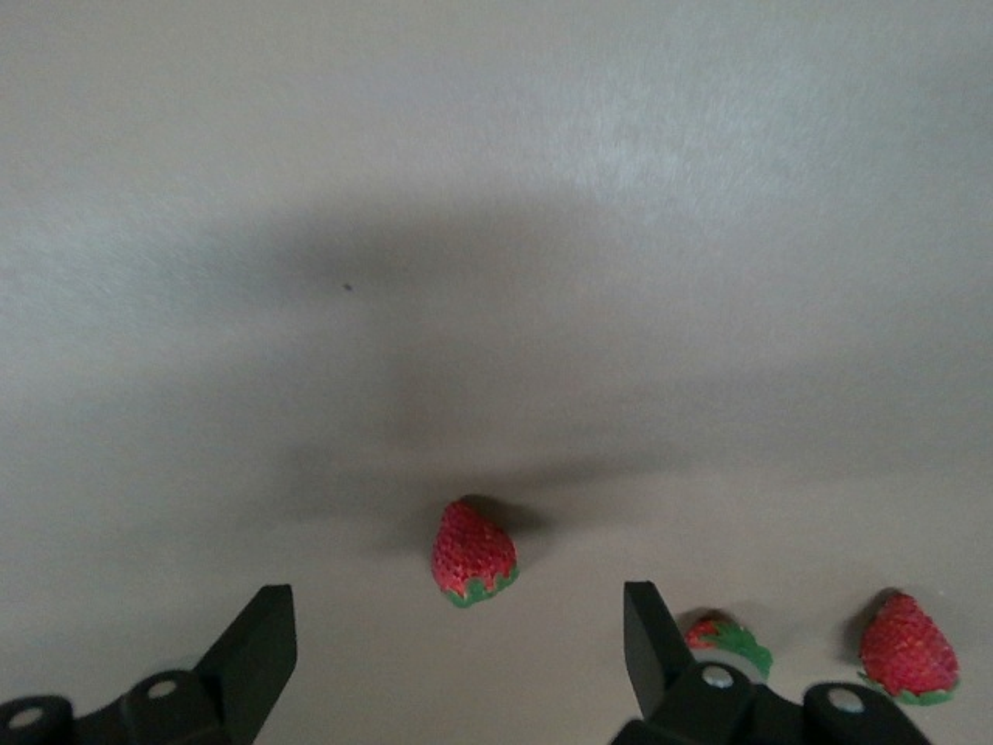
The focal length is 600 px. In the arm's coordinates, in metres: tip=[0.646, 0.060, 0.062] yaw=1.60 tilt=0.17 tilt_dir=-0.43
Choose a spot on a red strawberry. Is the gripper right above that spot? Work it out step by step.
Red strawberry: at (474, 557)
Going straight down, the gripper lands at: (483, 484)
Error right in the picture ≈ -0.002 m
Error up in the picture ≈ -0.019 m
Picture right, in the arm's axes = (cos(yaw), sin(yaw)) = (cos(1.60), sin(1.60)) = (-0.029, 1.000)
Picture up, in the arm's axes = (-sin(yaw), cos(yaw)) = (-1.000, -0.029)
Move = error right × picture right + error up × picture up = -0.002 × (-0.029, 1.000) + (-0.019) × (-1.000, -0.029) = (0.019, -0.001) m
Goal = tip + move = (0.646, 0.060) + (0.019, -0.001) = (0.665, 0.059) m
Length of the move = √(0.019² + (-0.001)²) = 0.019 m
Lined up (within 0.02 m)? 0.019 < 0.02, so yes
